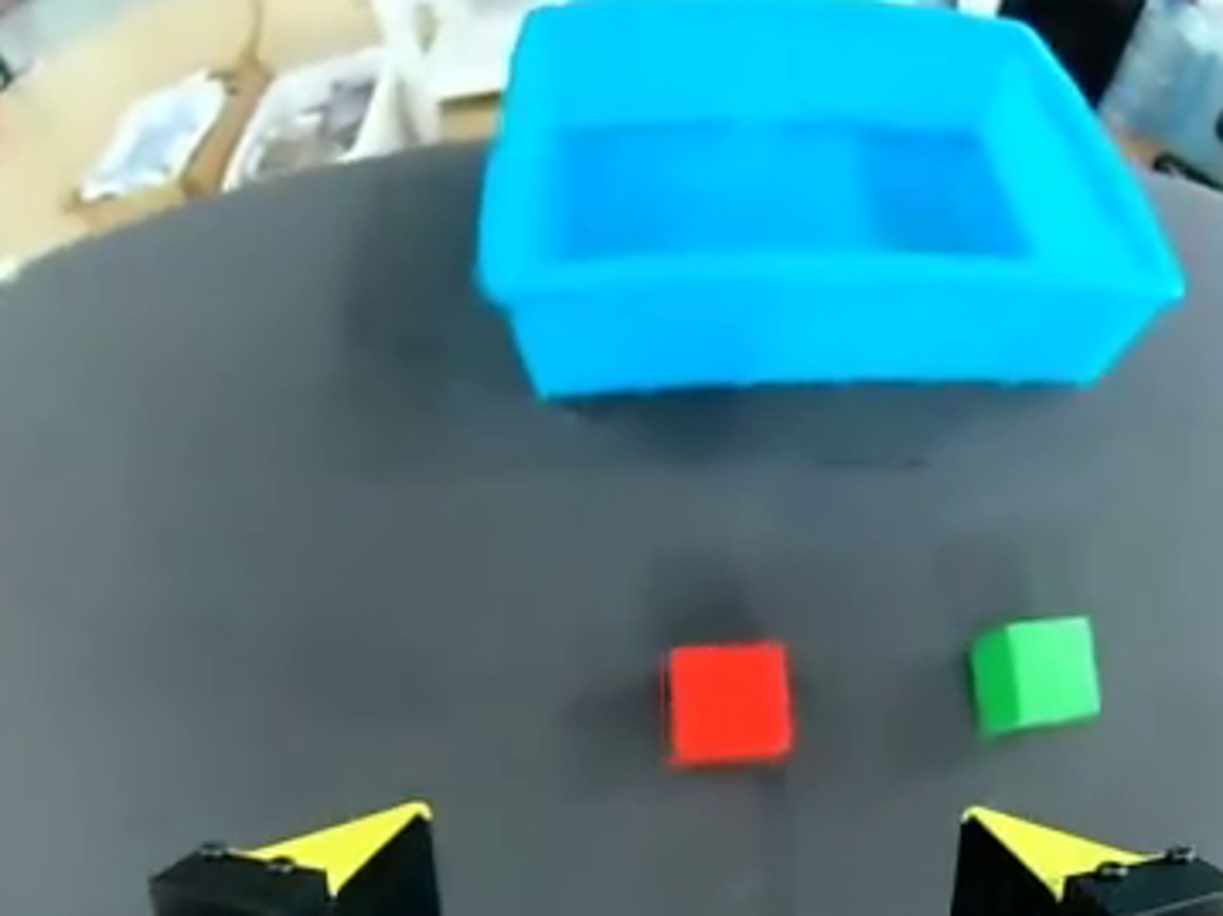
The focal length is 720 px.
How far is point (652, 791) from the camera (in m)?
0.208
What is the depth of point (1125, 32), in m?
1.063
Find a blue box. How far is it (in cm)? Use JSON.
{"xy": [601, 301], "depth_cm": 19.8}
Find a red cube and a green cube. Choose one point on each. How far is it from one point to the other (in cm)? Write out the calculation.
Red cube: at (730, 703), depth ≈ 18.9 cm
Green cube: at (1037, 679), depth ≈ 19.3 cm
Gap across the image ≈ 9.1 cm
Depth gap = 19.3 - 18.9 = 0.4 cm
Straight-line distance = sqrt(gap across the image^2 + depth gap^2) = sqrt(9.1^2 + 0.4^2) = 9.1 cm
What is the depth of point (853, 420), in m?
0.249
